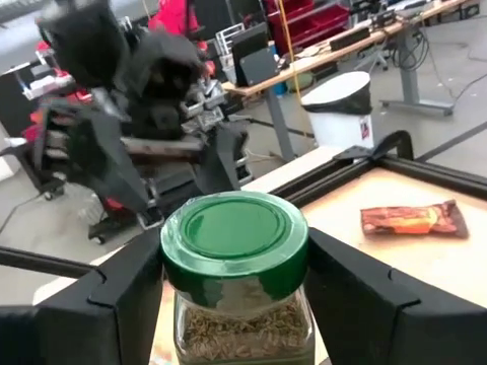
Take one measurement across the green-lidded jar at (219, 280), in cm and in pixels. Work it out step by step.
Actual size ≈ 3.5 cm
Edge pixels: (172, 283), (303, 276)
Size in the image = √((303 - 172)² + (283 - 276)²) = 131 px
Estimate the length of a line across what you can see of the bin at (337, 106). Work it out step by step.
Actual size ≈ 39.4 cm
Edge pixels: (307, 113), (371, 109)
Size in the image = √((371 - 307)² + (113 - 109)²) = 64 px
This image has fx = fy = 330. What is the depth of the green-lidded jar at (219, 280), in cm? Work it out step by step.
Depth = focal length · actual size / size in the image = 330 · 3.5 / 131 = 8.8 cm
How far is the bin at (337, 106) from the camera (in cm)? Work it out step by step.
Depth = focal length · actual size / size in the image = 330 · 39.4 / 64 = 203.2 cm
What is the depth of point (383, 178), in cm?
58.8
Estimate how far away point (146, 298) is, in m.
0.08
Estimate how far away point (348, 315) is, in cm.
7.6
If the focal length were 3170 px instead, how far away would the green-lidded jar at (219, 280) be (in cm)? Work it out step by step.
Depth = focal length · actual size / size in the image = 3170 · 3.5 / 131 = 84.7 cm
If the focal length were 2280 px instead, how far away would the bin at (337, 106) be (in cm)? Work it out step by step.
Depth = focal length · actual size / size in the image = 2280 · 39.4 / 64 = 1403.6 cm
